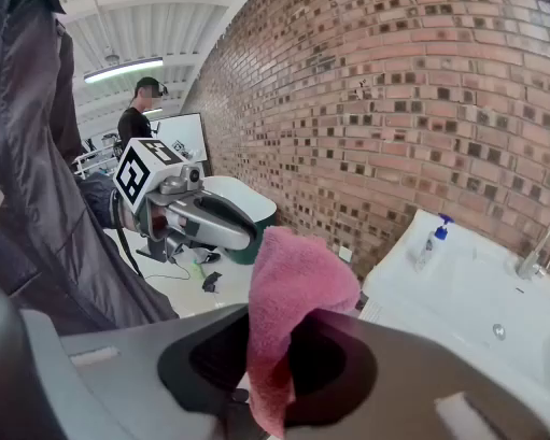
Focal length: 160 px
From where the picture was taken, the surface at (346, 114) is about 0.723 m away.
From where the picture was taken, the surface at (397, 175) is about 0.625 m away.
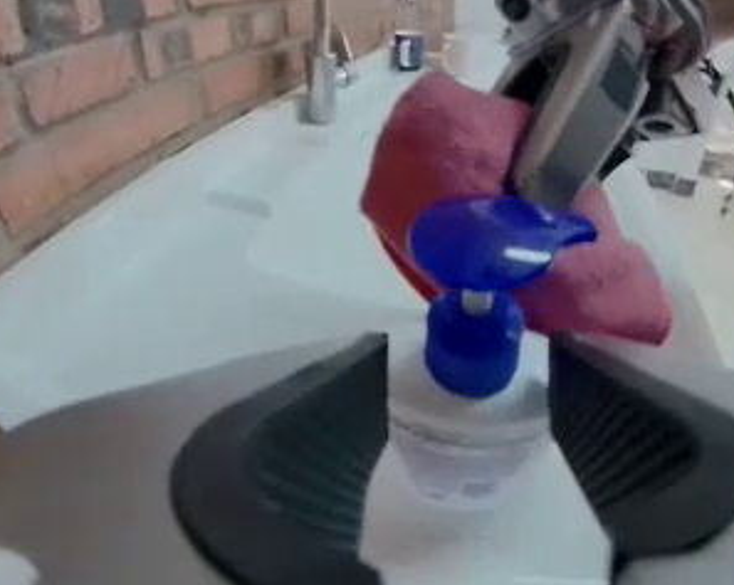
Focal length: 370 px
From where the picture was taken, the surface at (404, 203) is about 0.124 m away.
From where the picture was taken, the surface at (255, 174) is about 0.429 m away.
